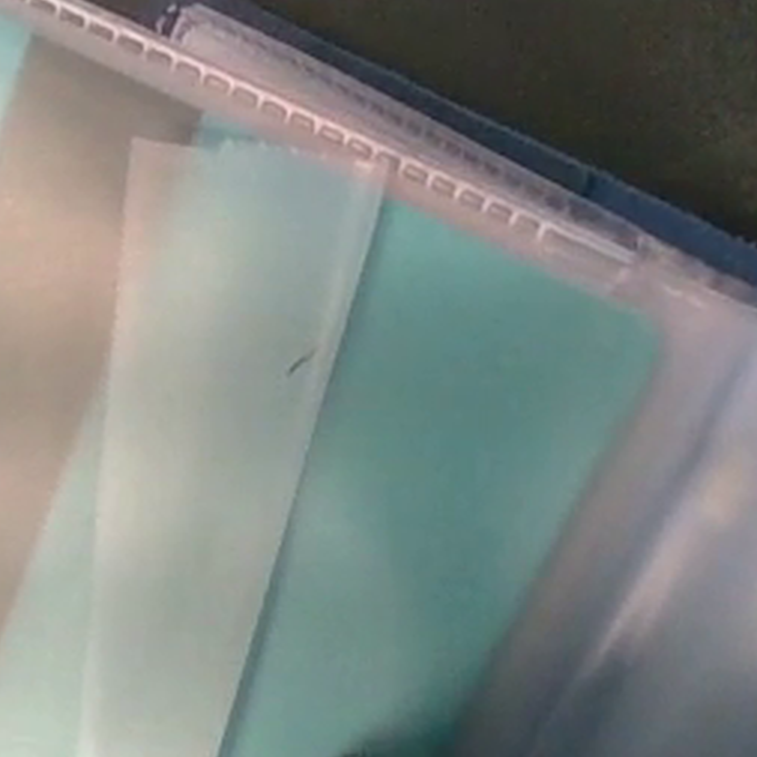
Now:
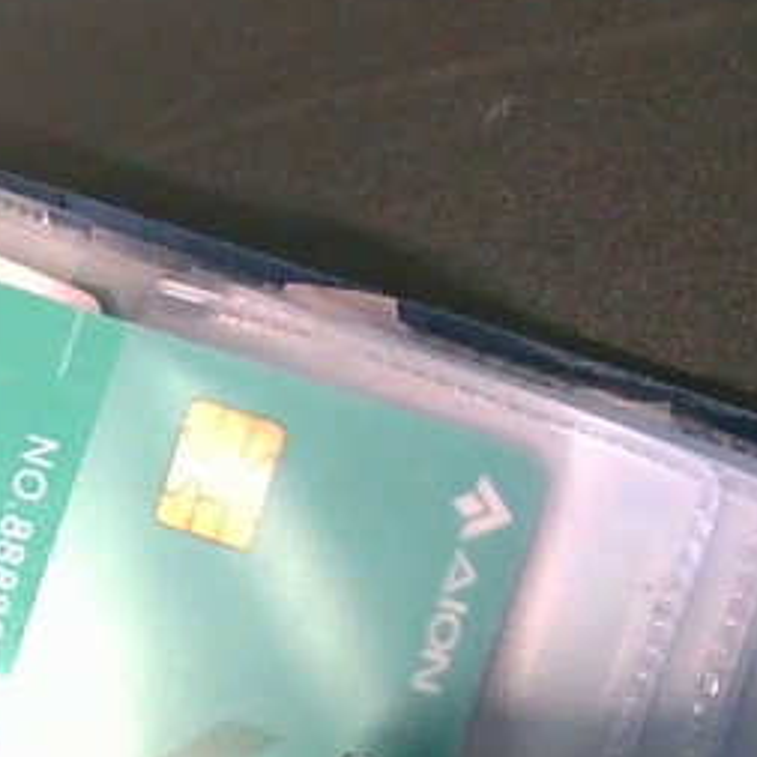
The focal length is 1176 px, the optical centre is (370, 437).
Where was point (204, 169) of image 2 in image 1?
out of view
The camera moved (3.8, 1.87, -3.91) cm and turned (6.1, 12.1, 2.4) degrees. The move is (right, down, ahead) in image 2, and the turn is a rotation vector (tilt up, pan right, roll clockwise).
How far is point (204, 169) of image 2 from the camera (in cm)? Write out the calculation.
In image 1: out of view, so can't triangulate
Estimated depth ~ 12.8 cm
